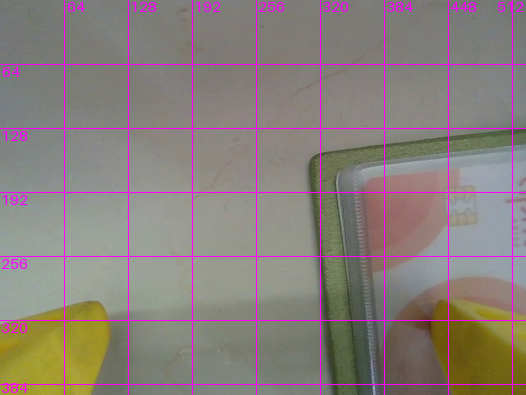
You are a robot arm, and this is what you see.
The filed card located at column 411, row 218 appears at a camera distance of 3.7 inches.
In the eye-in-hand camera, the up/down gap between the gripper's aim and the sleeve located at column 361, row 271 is 0.4 inches up.
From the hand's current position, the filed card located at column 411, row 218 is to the right.
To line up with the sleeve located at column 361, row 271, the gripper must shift right.
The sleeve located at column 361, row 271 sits 3.8 inches from the camera.
